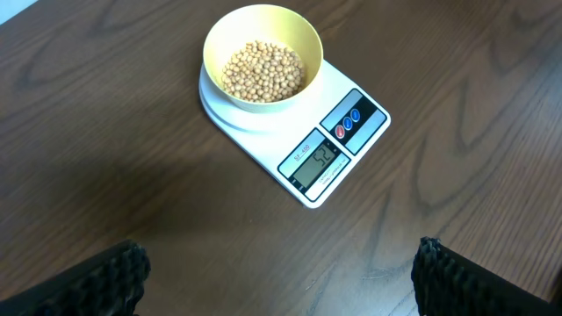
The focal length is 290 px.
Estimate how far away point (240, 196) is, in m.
0.32
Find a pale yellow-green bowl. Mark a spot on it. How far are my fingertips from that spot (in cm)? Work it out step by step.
Where the fingertips would meet: pixel (279, 259), depth ≈ 9.5 cm
Pale yellow-green bowl: pixel (264, 22), depth ≈ 31.4 cm
Ahead = object depth - fingertip depth = 31.4 - 9.5 = 21.9 cm
Right of the fingertips ≈ -1.9 cm
Down from the fingertips ≈ -18.4 cm
Total distance = √(ahead² + right² + down²) = √(21.9² + (-1.9)² + (-18.4)²) = 28.7 cm
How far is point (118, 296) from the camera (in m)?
0.08
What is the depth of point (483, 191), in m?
0.33
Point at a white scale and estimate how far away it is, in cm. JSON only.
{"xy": [307, 141], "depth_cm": 32.0}
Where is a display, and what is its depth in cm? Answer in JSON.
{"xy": [317, 162], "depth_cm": 31.5}
